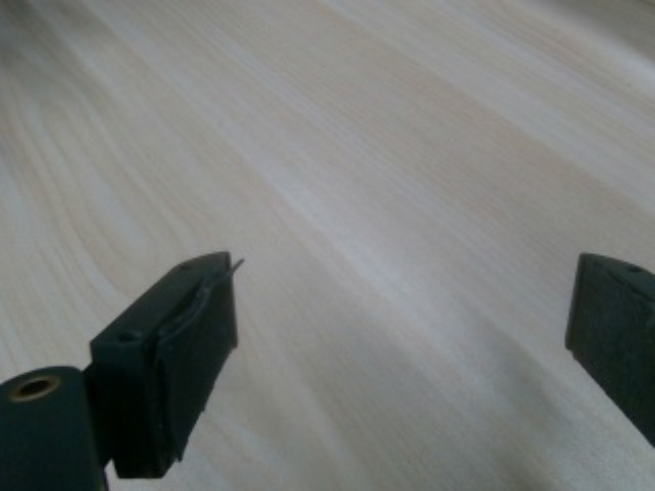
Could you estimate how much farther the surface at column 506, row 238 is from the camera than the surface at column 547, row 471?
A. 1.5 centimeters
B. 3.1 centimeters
B.
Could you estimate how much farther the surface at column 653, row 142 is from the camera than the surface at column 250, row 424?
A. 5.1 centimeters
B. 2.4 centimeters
B.
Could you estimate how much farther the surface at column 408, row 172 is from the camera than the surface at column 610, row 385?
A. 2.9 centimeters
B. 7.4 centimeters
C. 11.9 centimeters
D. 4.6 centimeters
B.
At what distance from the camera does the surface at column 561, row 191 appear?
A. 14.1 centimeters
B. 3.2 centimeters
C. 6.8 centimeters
A.
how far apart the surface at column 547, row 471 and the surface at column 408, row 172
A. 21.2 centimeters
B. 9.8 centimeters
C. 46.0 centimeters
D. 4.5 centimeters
B.
